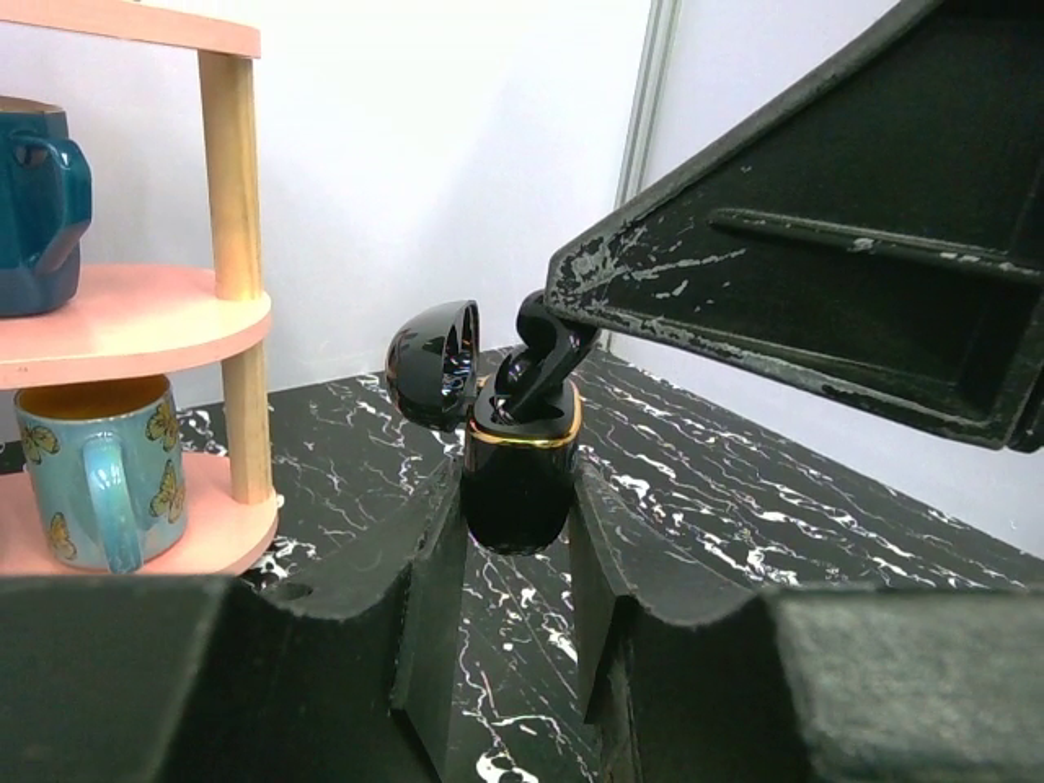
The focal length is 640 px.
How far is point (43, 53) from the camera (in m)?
0.490
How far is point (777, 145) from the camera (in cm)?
10.0
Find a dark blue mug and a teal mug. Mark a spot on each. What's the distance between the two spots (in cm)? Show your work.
Dark blue mug: at (44, 172), depth ≈ 31.4 cm
Teal mug: at (100, 441), depth ≈ 36.4 cm
Offset across the image ≈ 13.8 cm
Depth offset = 36.4 - 31.4 = 5.0 cm
Straight-line distance = √(offset across the image² + depth offset²) = √(13.8² + 5.0²) = 14.7 cm
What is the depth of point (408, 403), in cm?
11.5
